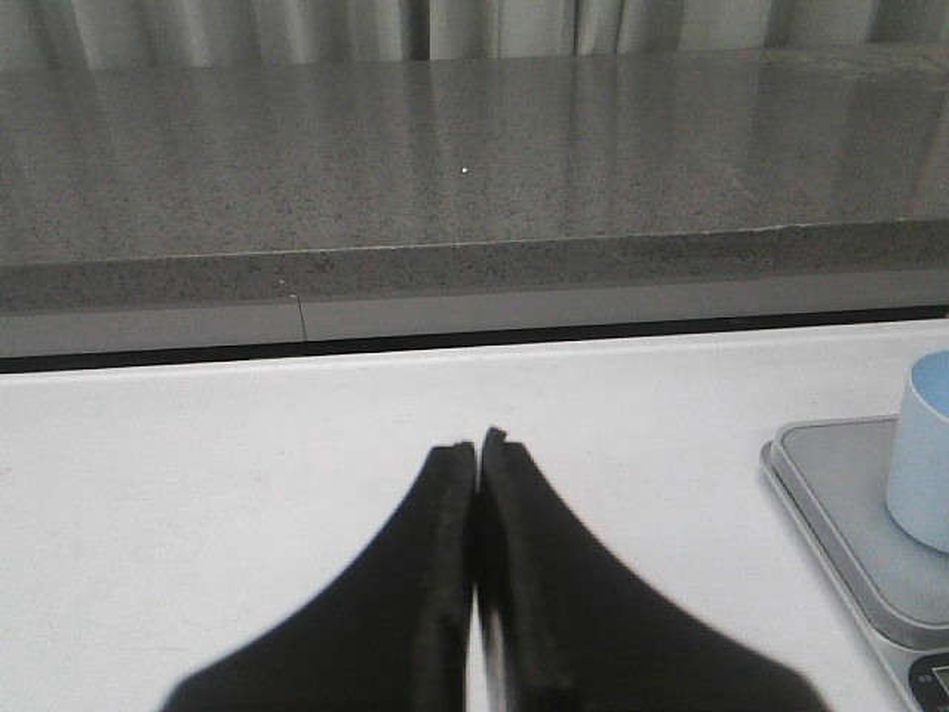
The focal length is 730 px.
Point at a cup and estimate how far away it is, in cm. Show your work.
Position in the image: (917, 485)
Opposite edges: (917, 361), (917, 539)
Span in pixels = 539 - 361 = 178 px
Real span ≈ 9.1 cm
Distance from the camera = focal length · real span / span in pixels = 730 · 9.1 / 178 = 37.3 cm
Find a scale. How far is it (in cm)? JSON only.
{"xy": [825, 466], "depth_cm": 42.2}
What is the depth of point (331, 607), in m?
0.072
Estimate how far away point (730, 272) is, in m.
0.579
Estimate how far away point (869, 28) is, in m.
1.139
